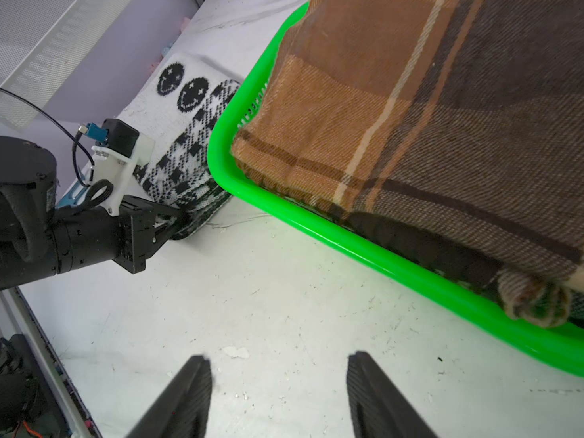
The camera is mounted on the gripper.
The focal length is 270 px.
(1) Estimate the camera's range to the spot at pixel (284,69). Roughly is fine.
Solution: It's 0.26m away.
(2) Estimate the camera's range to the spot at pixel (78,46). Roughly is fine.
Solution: It's 0.41m away.
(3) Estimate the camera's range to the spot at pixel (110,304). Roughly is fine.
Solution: It's 0.38m away.
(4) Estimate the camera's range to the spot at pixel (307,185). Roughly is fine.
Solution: It's 0.23m away.
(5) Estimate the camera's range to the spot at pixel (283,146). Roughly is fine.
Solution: It's 0.24m away.
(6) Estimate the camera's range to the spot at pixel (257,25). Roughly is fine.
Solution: It's 0.52m away.
